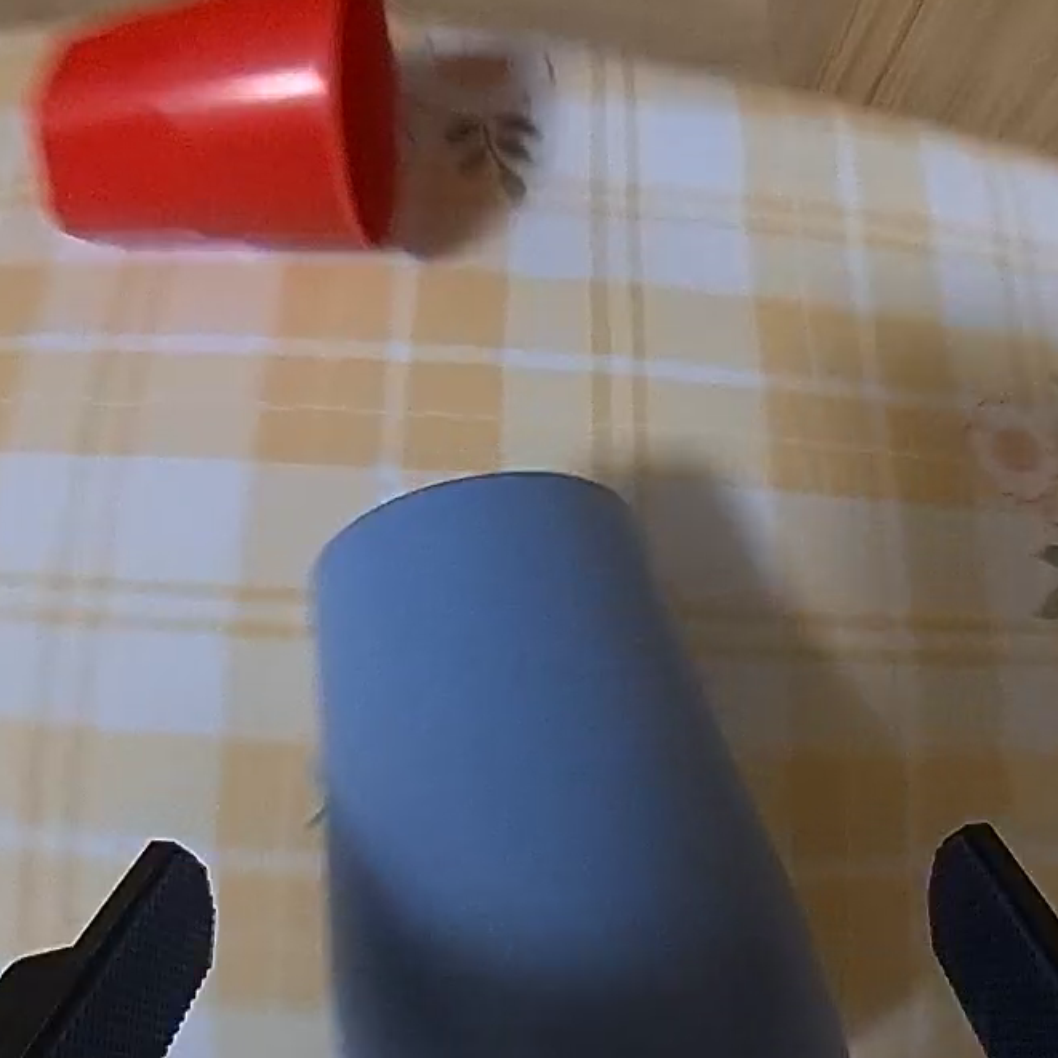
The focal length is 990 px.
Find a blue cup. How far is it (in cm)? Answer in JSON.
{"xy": [591, 1045], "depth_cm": 9.5}
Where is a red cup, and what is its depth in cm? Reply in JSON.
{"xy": [236, 114], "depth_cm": 15.1}
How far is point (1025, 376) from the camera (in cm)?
20.7
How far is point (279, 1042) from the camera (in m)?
0.147
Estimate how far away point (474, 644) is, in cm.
11.9
